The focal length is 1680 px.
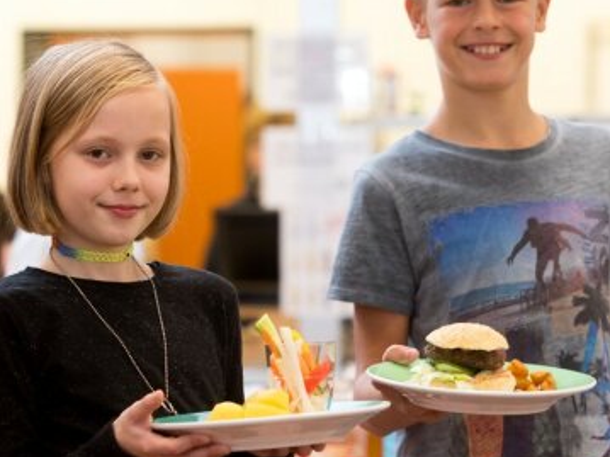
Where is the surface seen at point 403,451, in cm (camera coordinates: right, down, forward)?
(12, 26, 196)

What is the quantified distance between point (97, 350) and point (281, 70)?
4267mm

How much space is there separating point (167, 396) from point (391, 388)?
9.9 inches

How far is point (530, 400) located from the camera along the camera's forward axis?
1722 mm

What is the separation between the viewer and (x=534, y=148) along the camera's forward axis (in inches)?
77.7

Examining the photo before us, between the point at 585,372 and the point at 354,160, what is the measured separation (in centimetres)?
401

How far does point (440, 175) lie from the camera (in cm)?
195

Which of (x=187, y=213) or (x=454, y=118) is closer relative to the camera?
(x=454, y=118)

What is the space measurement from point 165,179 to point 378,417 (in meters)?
0.39

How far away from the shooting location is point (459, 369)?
1770 millimetres

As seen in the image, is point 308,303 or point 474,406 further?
point 308,303

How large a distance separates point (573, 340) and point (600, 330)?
0.04m

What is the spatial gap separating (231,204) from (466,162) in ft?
14.6

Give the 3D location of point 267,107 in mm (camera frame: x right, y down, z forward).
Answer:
(-132, -427, 5938)

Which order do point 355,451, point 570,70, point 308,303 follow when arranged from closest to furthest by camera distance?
1. point 355,451
2. point 308,303
3. point 570,70

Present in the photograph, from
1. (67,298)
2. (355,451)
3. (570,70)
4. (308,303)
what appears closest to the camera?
(67,298)

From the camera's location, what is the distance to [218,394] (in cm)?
177

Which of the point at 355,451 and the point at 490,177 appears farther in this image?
the point at 355,451

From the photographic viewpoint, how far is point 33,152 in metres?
1.71

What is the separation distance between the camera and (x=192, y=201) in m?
8.34

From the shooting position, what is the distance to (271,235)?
605 cm

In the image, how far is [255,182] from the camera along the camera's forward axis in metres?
6.19

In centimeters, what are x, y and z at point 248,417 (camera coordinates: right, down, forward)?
(-5, 18, 158)
